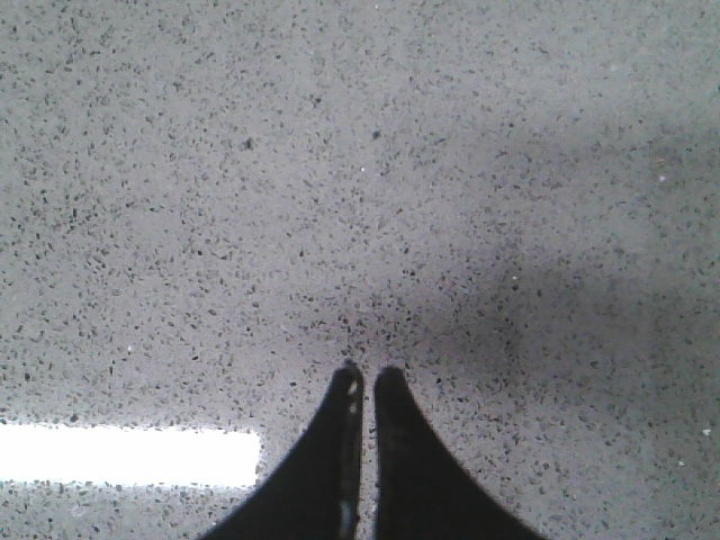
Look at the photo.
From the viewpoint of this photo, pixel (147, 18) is 27 centimeters away.
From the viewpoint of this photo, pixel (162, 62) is 26 centimeters away.
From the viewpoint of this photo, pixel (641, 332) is 26 centimeters away.
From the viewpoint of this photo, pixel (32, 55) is 26 centimeters away.
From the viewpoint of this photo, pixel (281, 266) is 25 centimeters away.
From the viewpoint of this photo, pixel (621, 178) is 27 centimeters away.
